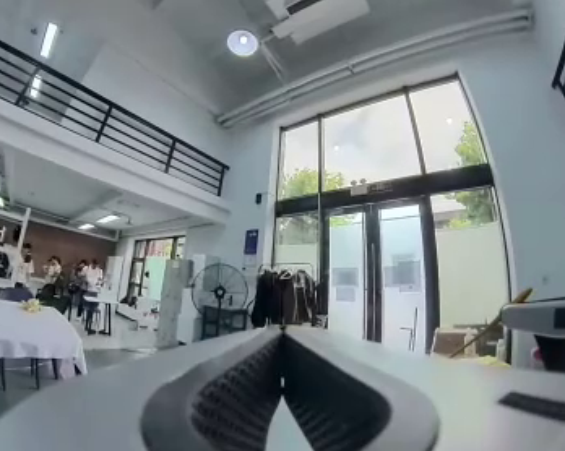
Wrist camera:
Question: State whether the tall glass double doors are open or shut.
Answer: They look shut.

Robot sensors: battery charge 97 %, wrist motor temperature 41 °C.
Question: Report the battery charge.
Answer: 97 %

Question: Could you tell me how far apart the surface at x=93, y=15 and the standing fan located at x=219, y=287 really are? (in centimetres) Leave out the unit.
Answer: 534

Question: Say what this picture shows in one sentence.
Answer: A wide-angle view of a bright, high-ceilinged indoor space with tall glass doors, a clothes rack, a large fan and several people in the background, with a dark gripper in the foreground.

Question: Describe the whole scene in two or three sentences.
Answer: The room has white walls, a high ceiling and an upper level with a black railing on the left. Tall windows and glass doors fill much of the far wall, with trees visible outside, and a rack of dark clothes and a large fan stand near them. On the left, a few people gather beyond a table draped in a white cloth, while the dark textured fingers of a gripper fill the bottom of the view.

